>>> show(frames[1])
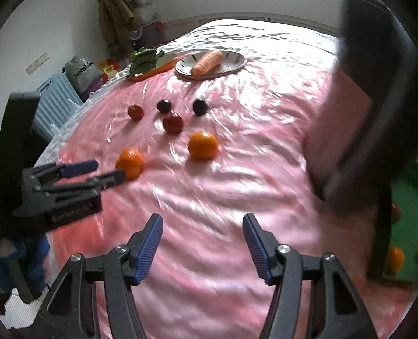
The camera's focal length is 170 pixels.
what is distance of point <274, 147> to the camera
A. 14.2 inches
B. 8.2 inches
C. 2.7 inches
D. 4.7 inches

B. 8.2 inches

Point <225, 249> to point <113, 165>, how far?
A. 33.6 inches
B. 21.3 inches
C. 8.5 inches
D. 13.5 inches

C. 8.5 inches

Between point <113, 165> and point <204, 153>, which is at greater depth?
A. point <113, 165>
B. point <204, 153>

A. point <113, 165>

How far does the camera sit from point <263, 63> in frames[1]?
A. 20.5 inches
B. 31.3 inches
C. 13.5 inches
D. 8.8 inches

C. 13.5 inches

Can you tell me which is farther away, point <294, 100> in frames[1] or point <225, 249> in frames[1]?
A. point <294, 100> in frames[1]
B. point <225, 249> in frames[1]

A. point <294, 100> in frames[1]

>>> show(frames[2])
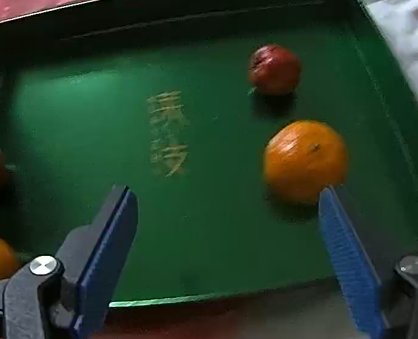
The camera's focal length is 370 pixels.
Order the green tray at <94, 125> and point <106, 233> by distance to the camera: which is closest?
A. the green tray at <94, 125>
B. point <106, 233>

B. point <106, 233>

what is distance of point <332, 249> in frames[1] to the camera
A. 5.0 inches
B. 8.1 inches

A. 5.0 inches

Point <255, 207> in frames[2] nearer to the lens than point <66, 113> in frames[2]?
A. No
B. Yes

B. Yes

